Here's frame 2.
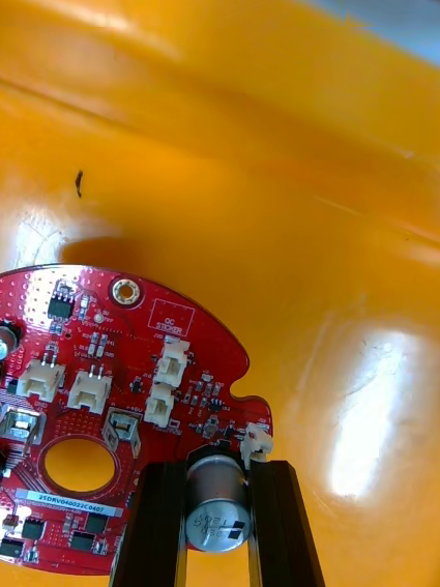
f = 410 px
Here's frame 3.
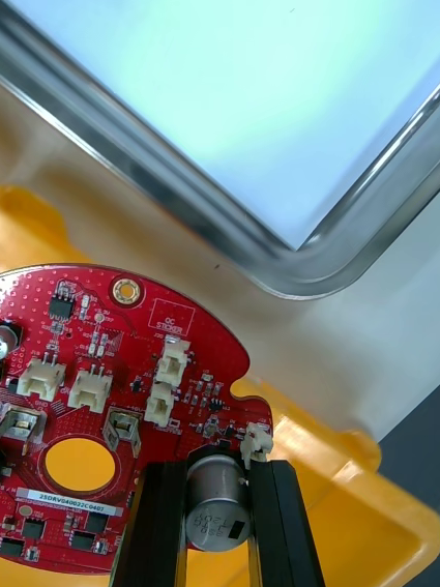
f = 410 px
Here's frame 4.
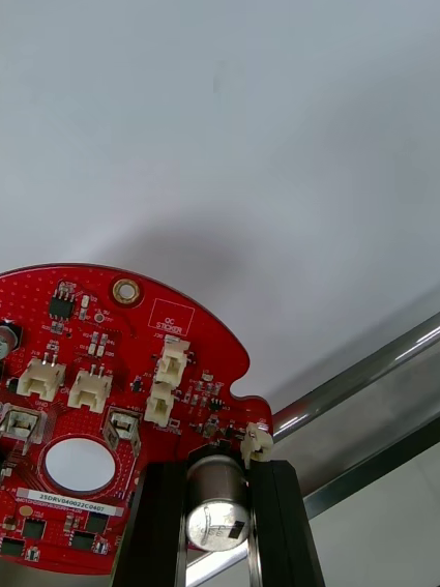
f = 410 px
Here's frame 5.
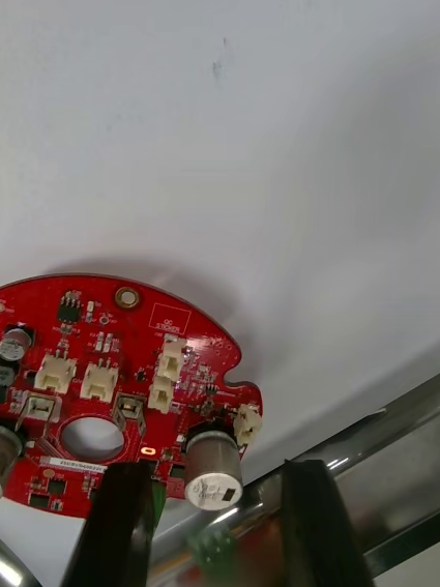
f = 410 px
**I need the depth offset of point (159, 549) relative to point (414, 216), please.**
It's 0.026 m farther away.

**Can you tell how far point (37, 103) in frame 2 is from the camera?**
The depth is 0.115 m.

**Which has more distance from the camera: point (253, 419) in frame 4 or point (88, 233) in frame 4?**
Point (88, 233) in frame 4 is further away.

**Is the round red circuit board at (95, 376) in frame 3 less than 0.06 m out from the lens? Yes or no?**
No.

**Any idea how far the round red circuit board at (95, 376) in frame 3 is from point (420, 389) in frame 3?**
Roughly 0.236 m.

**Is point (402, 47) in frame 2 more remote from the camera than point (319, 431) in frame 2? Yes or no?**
No.

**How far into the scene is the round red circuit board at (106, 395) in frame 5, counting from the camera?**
It's 0.105 m away.

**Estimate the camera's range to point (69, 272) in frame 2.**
I'd say 0.097 m.

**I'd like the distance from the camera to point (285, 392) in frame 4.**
About 0.162 m from the camera.

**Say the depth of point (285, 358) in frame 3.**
I'd estimate 0.248 m.

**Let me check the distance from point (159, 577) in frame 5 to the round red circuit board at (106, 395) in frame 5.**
Estimated: 0.078 m.

